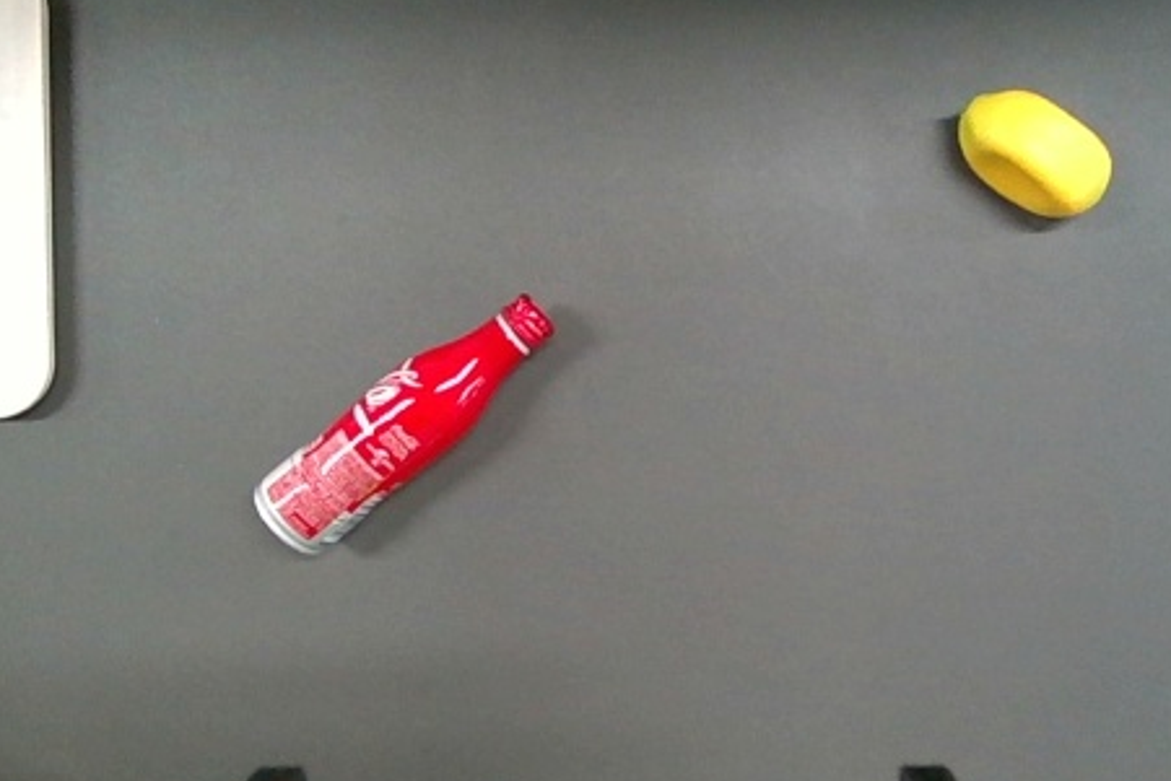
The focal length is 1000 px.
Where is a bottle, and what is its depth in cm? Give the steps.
Position in the image: (427, 403)
Opposite edges: (272, 532), (540, 310)
Size in the image = √((540 - 272)² + (532 - 310)²) = 348 px
Real size ≈ 19.3 cm
Distance = focal length × real size / size in the image = 1000 × 19.3 / 348 = 55.5 cm
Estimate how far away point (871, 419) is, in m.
0.58
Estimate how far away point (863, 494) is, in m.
0.58
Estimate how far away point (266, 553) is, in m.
0.59
